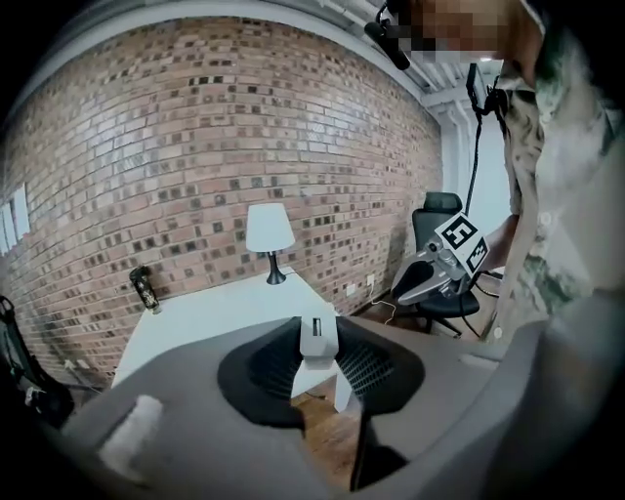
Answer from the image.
- Give the pixel coordinates of the white lamp.
- (269, 234)
- Depth-wise, which is further back, the point at (232, 206) or the black office chair? Use a full sentence.
- Comparing the black office chair and the point at (232, 206), the more distant object is the black office chair.
